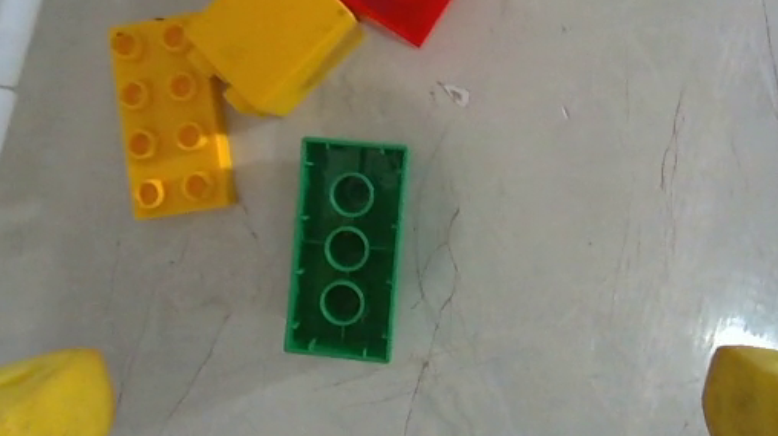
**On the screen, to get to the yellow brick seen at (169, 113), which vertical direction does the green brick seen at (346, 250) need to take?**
Up

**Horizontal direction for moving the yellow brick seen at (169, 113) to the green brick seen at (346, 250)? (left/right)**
Right

